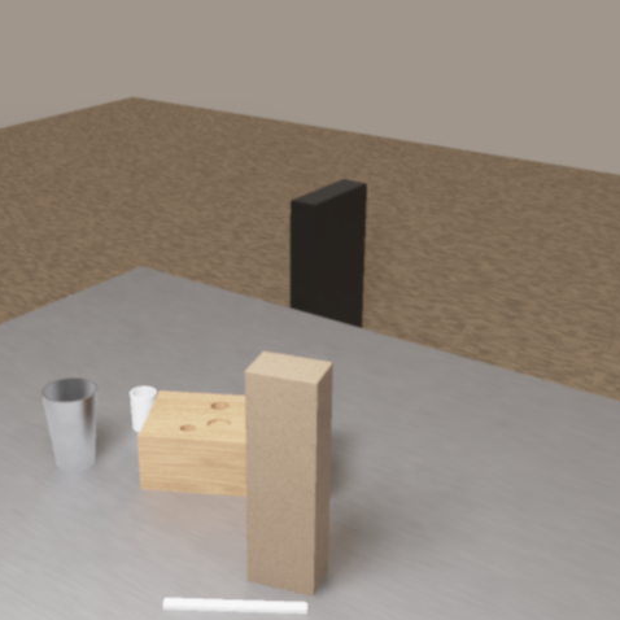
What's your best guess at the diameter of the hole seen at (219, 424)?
About 0.03 metres
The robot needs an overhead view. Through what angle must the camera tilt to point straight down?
About 67°
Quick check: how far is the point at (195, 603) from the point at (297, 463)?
About 0.18 metres
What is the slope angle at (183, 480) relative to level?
About 90°
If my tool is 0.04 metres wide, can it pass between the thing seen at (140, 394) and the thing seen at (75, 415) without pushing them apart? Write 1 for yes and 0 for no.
1
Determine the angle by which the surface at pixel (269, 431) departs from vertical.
About 0°
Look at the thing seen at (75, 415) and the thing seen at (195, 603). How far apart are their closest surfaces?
About 0.28 metres
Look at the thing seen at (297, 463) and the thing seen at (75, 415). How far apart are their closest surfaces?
About 0.27 metres
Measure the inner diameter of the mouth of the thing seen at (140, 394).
About 0.03 metres
